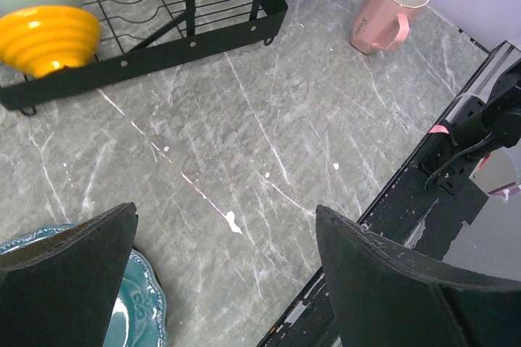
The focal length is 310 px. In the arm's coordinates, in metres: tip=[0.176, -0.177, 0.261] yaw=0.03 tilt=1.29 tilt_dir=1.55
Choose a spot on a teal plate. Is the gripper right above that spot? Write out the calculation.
Teal plate: pixel (137, 327)
Spot straight below the gripper: (196, 267)
Error right in the image ~ -0.058 m
Error up in the image ~ -0.064 m
Image right, in the arm's axes = (cos(yaw), sin(yaw)) = (cos(0.03), sin(0.03)) = (1.000, 0.030)
Image up, in the arm's axes = (-sin(yaw), cos(yaw)) = (-0.030, 1.000)
Move = error right * image right + error up * image up = -0.058 * (1.000, 0.030) + (-0.064) * (-0.030, 1.000) = (-0.056, -0.066) m
Target = tip + move = (0.176, -0.177) + (-0.056, -0.066) = (0.120, -0.243) m
Length of the move = sqrt((-0.056)**2 + (-0.066)**2) = 0.087 m
Lined up (within 0.02 m)? 0.087 >= 0.02, so no
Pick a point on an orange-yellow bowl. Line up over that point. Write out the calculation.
Orange-yellow bowl: pixel (43, 39)
Spot straight below the gripper: (196, 267)
Error right in the image ~ -0.185 m
Error up in the image ~ 0.219 m
Image right, in the arm's axes = (cos(yaw), sin(yaw)) = (cos(0.03), sin(0.03)) = (1.000, 0.030)
Image up, in the arm's axes = (-sin(yaw), cos(yaw)) = (-0.030, 1.000)
Move = error right * image right + error up * image up = -0.185 * (1.000, 0.030) + 0.219 * (-0.030, 1.000) = (-0.192, 0.213) m
Target = tip + move = (0.176, -0.177) + (-0.192, 0.213) = (-0.016, 0.036) m
Length of the move = sqrt((-0.192)**2 + 0.213**2) = 0.287 m
Lined up to begin with (within 0.02 m)? 0.287 >= 0.02, so no
